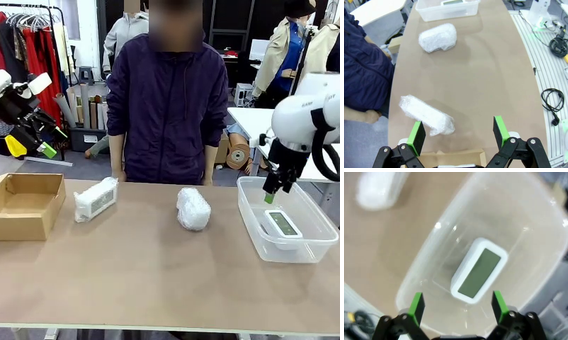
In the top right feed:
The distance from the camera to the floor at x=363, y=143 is 1379mm.
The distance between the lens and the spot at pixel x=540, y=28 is 684mm.
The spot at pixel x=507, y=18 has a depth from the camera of 581mm.
